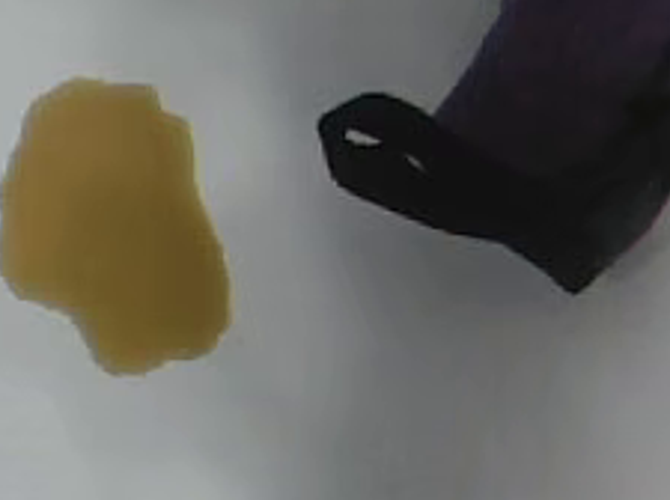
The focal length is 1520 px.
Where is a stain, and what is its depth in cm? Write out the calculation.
Pixel: (105, 236)
Edge pixels: (63, 83), (141, 374)
Size in pixels = √((141 − 63)² + (374 − 83)²) = 301 px
Actual size ≈ 7.1 cm
Depth = focal length × actual size / size in pixels = 1520 × 7.1 / 301 = 35.9 cm
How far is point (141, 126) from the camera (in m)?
0.347
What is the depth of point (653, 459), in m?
0.298
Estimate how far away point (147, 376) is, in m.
0.359
